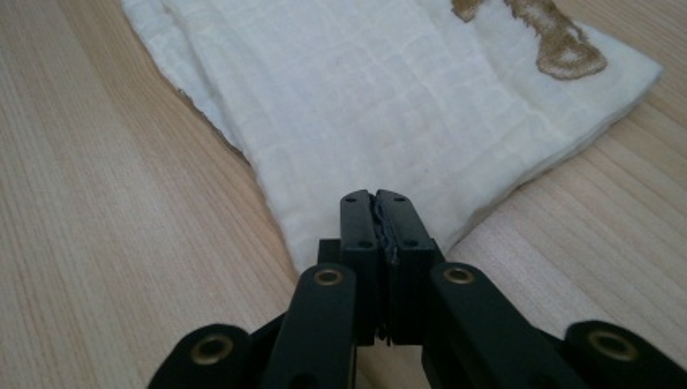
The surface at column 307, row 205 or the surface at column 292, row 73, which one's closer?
surface at column 307, row 205
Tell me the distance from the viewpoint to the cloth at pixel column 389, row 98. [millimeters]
138
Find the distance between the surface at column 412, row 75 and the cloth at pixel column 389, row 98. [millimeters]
15
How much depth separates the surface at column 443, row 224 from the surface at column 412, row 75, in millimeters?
29
